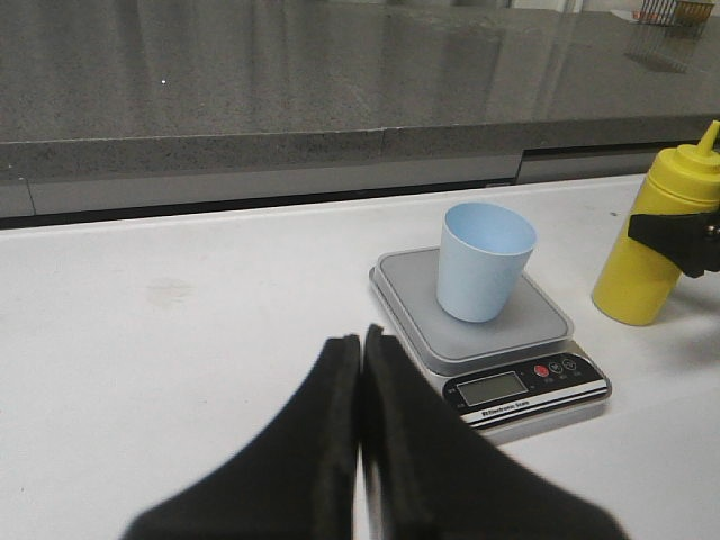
On a mirror-reversed display of this view, which side of the cup would the bottle at (636, 281) show up on, left or right?
Answer:
left
If the cup and the bottle at (636, 281) swapped places, would the cup end up farther right in the picture?
Answer:
yes
